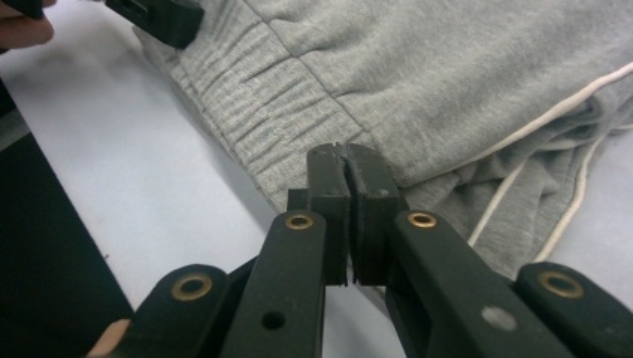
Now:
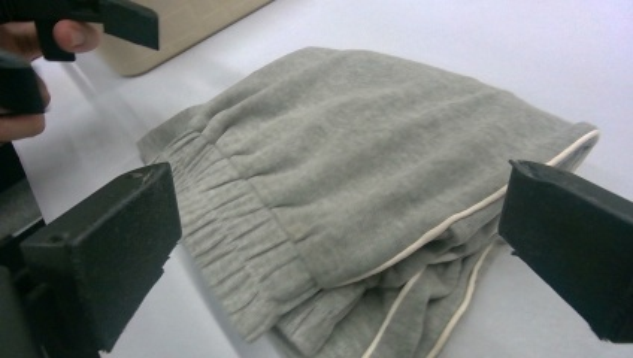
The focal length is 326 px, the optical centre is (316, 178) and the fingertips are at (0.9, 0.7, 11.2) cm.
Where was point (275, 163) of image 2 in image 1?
[337, 35]
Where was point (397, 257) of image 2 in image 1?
[513, 136]
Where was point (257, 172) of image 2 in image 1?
[313, 47]
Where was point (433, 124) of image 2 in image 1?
out of view
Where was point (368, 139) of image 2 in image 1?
[455, 3]
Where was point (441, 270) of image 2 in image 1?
[545, 162]
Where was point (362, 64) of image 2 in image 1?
out of view
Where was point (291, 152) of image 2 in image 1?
[357, 22]
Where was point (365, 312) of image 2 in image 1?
[444, 213]
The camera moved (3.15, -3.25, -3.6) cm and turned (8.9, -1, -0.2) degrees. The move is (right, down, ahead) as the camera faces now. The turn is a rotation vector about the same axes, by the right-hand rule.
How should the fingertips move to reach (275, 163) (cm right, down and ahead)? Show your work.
Same point in image 1: (337, 35)
Lens distortion: small
Corrected for the turn = (337, 35) rotated by (-8.9, 1, 0.2) degrees = (342, 92)
Disparity in y = 92 - 163 = -71 px
Pixels from centre = 92 - 178 = -86 px
Depth = (focal length · move down - pixels from centre · move ahead) / disparity = (326 · (-3.25) - (-86) · (-3.6)) / (-71) = (-1059.5 - 309.6) / (-71) = -1369.1 / (-71) = 19.3 cm
Right of the camera = (x - centre x) · depth / focal length = (275 - 316) · 19.3 / 326 = -2.4 cm
Down from the camera = (y - centre y) · depth / focal length = (163 - 178) · 19.3 / 326 = -0.9 cm
Offset = (right, down, depth) - fingertips = (-2.4, -0.9, 19.3) - (0.9, 0.7, 11.2) = (-3.3, -1.6, 8.1) cm
Between the fingers? no
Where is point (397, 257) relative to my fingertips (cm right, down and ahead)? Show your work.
Same point in image 1: (513, 136)
Lens distortion: small
Corrected for the turn = (513, 136) rotated by (-8.9, 1, 0.2) degrees = (519, 187)
Disparity in x = 519 - 397 = 122 px
Pixels from centre = 519 - 316 = 203 px
Depth = (focal length · move right - pixels from centre · move ahead) / disparity = (326 · 3.15 - 203 · (-3.6)) / 122 = (1026.9 - (-730.8)) / 122 = 1757.7 / 122 = 14.4 cm
Right of the camera = (x - centre x) · depth / focal length = (397 - 316) · 14.4 / 326 = 3.6 cm
Down from the camera = (y - centre y) · depth / focal length = (257 - 178) · 14.4 / 326 = 3.5 cm
Offset = (right, down, depth) - fingertips = (3.6, 3.5, 14.4) - (0.9, 0.7, 11.2) = (2.7, 2.8, 3.2) cm
Between the fingers? no
